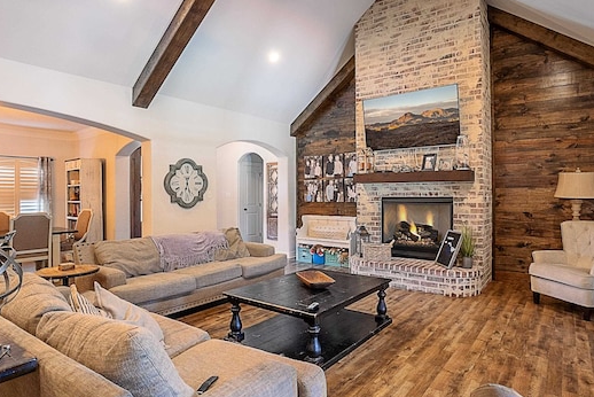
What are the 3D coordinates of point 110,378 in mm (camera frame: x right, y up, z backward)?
(-636, -613, -1327)

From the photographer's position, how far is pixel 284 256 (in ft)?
17.1

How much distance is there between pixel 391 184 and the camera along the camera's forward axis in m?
5.95

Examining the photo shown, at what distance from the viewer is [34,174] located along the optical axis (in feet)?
26.0

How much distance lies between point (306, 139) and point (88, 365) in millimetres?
6754

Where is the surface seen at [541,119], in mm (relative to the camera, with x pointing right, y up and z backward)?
(3467, 1111, -5348)

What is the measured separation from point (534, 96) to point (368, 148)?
2.45 m

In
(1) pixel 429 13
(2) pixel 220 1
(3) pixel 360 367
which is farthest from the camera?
(1) pixel 429 13

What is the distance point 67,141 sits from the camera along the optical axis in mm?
8320

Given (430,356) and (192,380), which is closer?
(192,380)

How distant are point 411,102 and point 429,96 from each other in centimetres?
28

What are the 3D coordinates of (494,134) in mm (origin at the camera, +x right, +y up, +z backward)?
(2981, 957, -5707)

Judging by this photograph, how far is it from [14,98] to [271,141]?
4.00 meters

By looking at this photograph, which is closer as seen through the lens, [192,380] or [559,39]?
[192,380]

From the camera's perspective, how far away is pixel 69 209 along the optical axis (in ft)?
25.8

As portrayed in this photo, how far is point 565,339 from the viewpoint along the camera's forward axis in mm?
3346

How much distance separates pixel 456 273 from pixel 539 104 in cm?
273

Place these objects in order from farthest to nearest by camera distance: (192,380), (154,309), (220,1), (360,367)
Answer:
(220,1)
(154,309)
(360,367)
(192,380)

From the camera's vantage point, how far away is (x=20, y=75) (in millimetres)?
4068

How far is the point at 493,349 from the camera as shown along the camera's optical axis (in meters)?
3.15

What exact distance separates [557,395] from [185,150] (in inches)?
199

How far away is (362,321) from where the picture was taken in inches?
146

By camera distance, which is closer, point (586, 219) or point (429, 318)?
point (429, 318)
